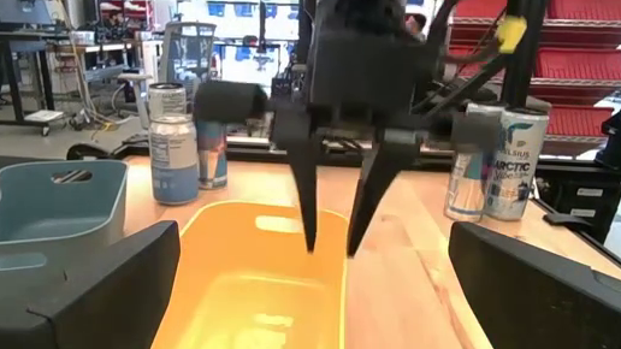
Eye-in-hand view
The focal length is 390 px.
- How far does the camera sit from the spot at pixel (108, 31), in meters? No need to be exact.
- Around 3.82 meters
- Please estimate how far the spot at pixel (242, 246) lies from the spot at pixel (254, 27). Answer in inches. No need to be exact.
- Around 145 inches
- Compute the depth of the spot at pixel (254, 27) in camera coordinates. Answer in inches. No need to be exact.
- Around 147 inches
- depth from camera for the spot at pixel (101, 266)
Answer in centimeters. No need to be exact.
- Around 7 centimeters
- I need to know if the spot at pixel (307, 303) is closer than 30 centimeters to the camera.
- No
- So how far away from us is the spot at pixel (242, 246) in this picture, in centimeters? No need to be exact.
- Around 39 centimeters
